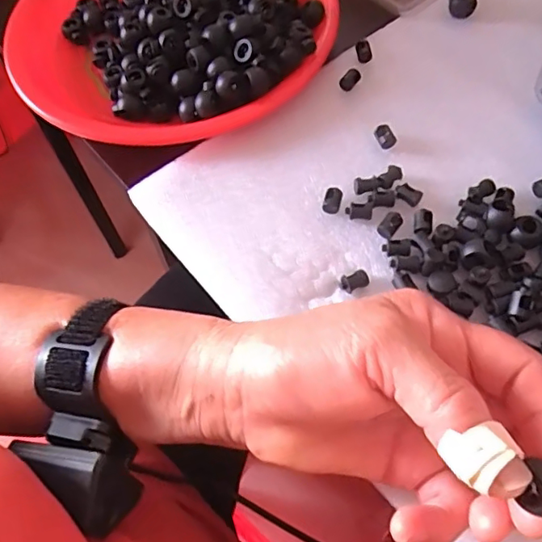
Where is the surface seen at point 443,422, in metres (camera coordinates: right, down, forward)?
(0.056, 0.050, 0.179)

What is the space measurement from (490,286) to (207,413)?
0.155 meters

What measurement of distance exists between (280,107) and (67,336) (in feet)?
0.616

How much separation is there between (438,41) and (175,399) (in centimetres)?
30.5

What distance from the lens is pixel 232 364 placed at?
0.216m

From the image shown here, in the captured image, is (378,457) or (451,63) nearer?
(378,457)

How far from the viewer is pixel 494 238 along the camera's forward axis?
0.945 ft

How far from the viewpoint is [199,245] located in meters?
0.301

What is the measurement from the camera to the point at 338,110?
13.58 inches

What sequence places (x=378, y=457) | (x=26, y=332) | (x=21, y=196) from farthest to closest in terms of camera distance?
(x=21, y=196) > (x=26, y=332) > (x=378, y=457)

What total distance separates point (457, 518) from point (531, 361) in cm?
6.5

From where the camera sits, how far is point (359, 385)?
194mm

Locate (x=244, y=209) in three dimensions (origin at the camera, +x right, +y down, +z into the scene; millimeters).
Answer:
(-16, -35, 306)

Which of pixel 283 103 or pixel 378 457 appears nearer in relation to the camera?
pixel 378 457

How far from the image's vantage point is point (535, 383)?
20.0cm

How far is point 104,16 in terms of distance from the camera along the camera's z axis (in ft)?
1.256

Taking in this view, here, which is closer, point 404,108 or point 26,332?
point 26,332

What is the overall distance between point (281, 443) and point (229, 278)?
0.106 meters

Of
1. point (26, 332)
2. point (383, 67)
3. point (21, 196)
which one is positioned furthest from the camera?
point (21, 196)

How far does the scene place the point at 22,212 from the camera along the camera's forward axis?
3.923 feet

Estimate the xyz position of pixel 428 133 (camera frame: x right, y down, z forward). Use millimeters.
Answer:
(96, -85, 335)

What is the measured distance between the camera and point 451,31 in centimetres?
38.2

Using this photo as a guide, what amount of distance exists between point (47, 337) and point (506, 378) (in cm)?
20.4
